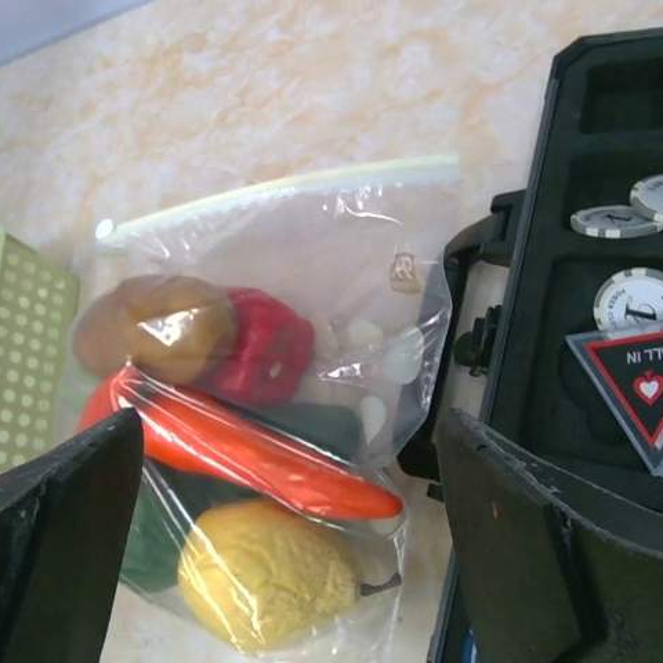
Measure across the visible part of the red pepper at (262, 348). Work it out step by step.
Real span ~ 5.9 cm
Edge pixels: (247, 403), (276, 298)
Span in the image = sqrt((276 - 247)**2 + (403 - 298)**2) = 109 px
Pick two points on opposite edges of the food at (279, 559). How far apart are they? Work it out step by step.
Real span ~ 7.6 cm
Edge pixels: (187, 605), (334, 532)
Span in the image = sqrt((334 - 187)**2 + (605 - 532)**2) = 164 px
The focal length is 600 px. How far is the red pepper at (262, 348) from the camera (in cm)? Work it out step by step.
Depth = focal length * real span / span in the image = 600 * 5.9 / 109 = 32.5 cm
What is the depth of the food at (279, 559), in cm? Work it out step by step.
Depth = focal length * real span / span in the image = 600 * 7.6 / 164 = 27.8 cm
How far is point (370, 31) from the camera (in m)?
0.45
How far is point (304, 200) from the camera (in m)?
0.32
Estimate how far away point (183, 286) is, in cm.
29.7
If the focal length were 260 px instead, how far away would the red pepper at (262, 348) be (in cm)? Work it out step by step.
Depth = focal length * real span / span in the image = 260 * 5.9 / 109 = 14.1 cm
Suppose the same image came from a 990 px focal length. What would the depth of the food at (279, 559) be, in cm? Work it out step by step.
Depth = focal length * real span / span in the image = 990 * 7.6 / 164 = 45.9 cm
